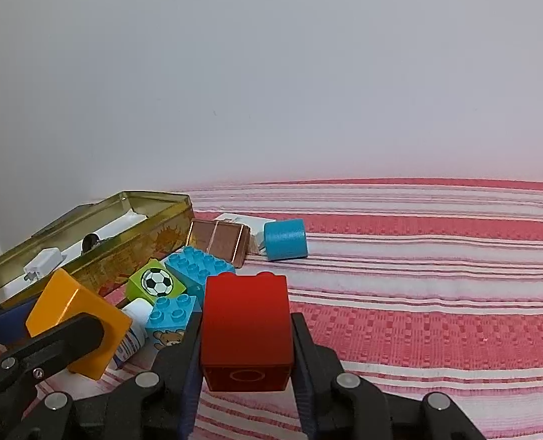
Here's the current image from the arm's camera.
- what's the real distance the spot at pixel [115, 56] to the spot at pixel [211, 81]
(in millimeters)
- Approx. 245 mm
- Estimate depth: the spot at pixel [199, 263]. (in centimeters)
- Approx. 26.0 cm
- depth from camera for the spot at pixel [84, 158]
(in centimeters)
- Approx. 69.8 cm
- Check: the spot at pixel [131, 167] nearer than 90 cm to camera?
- Yes
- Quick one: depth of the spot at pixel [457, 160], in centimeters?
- Approx. 43.4 cm
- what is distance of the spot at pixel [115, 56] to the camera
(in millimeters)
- Approx. 534 mm
